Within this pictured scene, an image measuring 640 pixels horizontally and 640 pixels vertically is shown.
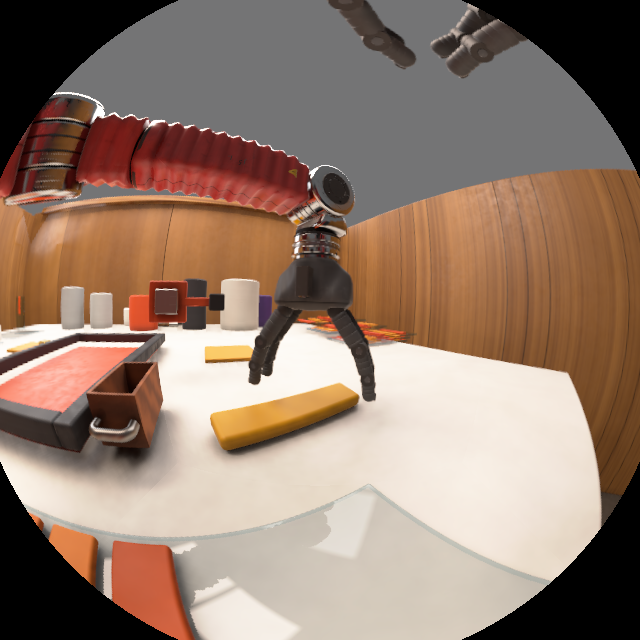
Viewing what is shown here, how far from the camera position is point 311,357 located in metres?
0.639

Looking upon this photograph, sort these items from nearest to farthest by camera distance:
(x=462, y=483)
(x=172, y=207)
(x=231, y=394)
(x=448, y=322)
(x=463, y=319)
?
(x=462, y=483) < (x=231, y=394) < (x=463, y=319) < (x=448, y=322) < (x=172, y=207)

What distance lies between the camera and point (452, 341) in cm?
120.4

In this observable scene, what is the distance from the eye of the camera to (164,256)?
4.529 ft

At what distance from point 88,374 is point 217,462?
397 mm

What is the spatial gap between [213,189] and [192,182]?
2.6 centimetres

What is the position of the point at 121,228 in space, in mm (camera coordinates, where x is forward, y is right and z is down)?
(1115, -1711, -789)

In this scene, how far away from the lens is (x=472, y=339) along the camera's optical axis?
107.8 cm

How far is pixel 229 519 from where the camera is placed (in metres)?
0.096

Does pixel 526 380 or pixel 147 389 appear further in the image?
pixel 526 380

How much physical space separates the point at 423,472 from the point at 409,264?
62.49 inches

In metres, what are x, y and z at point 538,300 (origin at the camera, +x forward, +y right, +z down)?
(0.697, 1.183, -0.106)

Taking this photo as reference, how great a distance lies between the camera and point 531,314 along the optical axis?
73.9 cm

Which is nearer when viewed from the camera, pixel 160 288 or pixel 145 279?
pixel 160 288

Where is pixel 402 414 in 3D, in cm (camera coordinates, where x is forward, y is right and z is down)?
(28.3, 12.6, 14.4)

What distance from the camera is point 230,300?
3.692ft

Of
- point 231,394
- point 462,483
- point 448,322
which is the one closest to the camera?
point 462,483

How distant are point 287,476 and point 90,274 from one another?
2.177 m

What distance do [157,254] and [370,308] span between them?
1.961 metres

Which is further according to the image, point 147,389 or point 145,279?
point 145,279

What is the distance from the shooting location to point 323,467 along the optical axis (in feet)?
0.572

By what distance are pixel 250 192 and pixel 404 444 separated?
0.328m

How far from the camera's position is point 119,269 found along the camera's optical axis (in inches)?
45.81
